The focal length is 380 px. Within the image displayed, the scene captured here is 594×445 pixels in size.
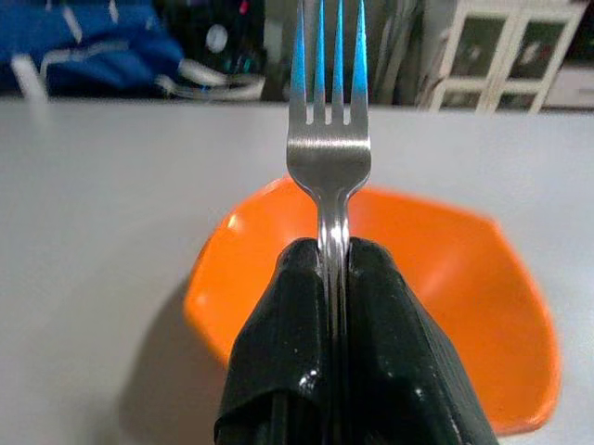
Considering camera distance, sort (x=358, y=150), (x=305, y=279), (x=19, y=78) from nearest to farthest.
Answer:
(x=305, y=279), (x=358, y=150), (x=19, y=78)

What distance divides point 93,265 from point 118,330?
67mm

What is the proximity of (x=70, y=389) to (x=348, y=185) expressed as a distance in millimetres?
182

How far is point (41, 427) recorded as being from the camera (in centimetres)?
17.6

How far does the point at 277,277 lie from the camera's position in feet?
0.26

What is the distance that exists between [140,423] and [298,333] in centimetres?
16.3

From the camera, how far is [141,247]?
28.6 cm

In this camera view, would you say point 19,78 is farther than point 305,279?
Yes

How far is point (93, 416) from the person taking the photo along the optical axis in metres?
0.18

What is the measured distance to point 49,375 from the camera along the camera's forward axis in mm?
197

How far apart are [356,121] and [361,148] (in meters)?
0.01

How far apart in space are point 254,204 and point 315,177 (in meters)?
0.12

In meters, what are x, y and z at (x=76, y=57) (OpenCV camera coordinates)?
(-0.338, -0.250, 0.569)

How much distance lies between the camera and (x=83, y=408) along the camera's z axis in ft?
0.61

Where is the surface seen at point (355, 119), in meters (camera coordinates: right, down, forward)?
(0.018, -0.033, 0.122)

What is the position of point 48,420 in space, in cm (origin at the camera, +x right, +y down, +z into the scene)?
(-12.0, 9.5, 17.9)

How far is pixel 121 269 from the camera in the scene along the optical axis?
26.4 cm

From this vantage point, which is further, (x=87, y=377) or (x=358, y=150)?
(x=87, y=377)

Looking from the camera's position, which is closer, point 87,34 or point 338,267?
point 338,267

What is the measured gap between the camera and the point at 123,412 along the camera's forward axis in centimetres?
18.5

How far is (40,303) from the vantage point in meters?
0.23

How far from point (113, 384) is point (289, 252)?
161 millimetres

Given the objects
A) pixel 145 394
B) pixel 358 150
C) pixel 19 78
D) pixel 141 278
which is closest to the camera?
pixel 358 150
